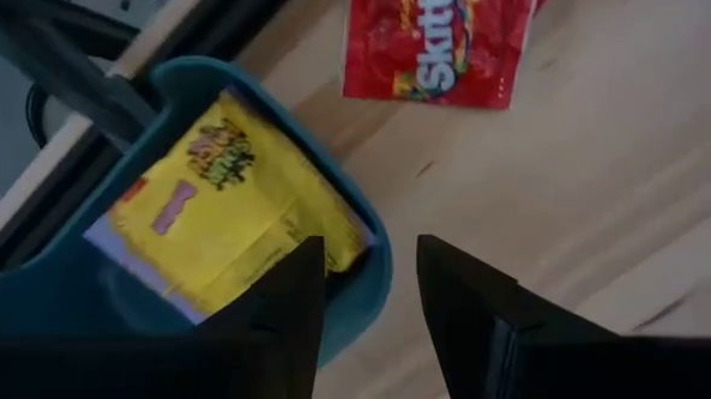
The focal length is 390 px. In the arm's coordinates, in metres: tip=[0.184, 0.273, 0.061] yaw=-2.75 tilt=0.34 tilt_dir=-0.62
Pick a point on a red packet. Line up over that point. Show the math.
Red packet: at (453, 28)
Spot straight below the gripper: (374, 232)
Offset right in the image ≈ 0.028 m
Offset up in the image ≈ 0.076 m
Image right, in the arm's axes = (cos(yaw), sin(yaw)) = (cos(-2.75), sin(-2.75)) = (-0.924, -0.382)
Image up, in the arm's axes = (-sin(yaw), cos(yaw)) = (0.382, -0.924)
Move = offset right × image right + offset up × image up = 0.028 × (-0.924, -0.382) + 0.076 × (0.382, -0.924) = (0.003, -0.081) m
Target = tip + move = (0.184, 0.273) + (0.003, -0.081) = (0.187, 0.192) m
Length of the move = √(0.003² + (-0.081)²) = 0.081 m
Already lined up (within 0.02 m)? 0.081 ≥ 0.02, so no
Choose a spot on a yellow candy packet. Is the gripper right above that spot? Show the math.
Yellow candy packet: at (226, 201)
Spot straight below the gripper: (374, 232)
Offset right in the image ≈ -0.052 m
Offset up in the image ≈ 0.012 m
Image right, in the arm's axes = (cos(yaw), sin(yaw)) = (cos(-2.75), sin(-2.75)) = (-0.924, -0.382)
Image up, in the arm's axes = (-sin(yaw), cos(yaw)) = (0.382, -0.924)
Move = offset right × image right + offset up × image up = -0.052 × (-0.924, -0.382) + 0.012 × (0.382, -0.924) = (0.053, 0.009) m
Target = tip + move = (0.184, 0.273) + (0.053, 0.009) = (0.237, 0.282) m
Length of the move = √(0.053² + 0.009²) = 0.054 m
Lined up (within 0.02 m)? 0.054 ≥ 0.02, so no
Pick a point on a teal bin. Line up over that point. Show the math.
Teal bin: at (356, 297)
Spot straight below the gripper: (374, 232)
Offset right in the image ≈ -0.005 m
Offset up in the image ≈ -0.021 m
Image right, in the arm's axes = (cos(yaw), sin(yaw)) = (cos(-2.75), sin(-2.75)) = (-0.924, -0.382)
Image up, in the arm's axes = (-sin(yaw), cos(yaw)) = (0.382, -0.924)
Move = offset right × image right + offset up × image up = -0.005 × (-0.924, -0.382) + (-0.021) × (0.382, -0.924) = (-0.003, 0.021) m
Target = tip + move = (0.184, 0.273) + (-0.003, 0.021) = (0.181, 0.294) m
Length of the move = √((-0.003)² + 0.021²) = 0.021 m
Already lined up (within 0.02 m)? 0.021 ≥ 0.02, so no
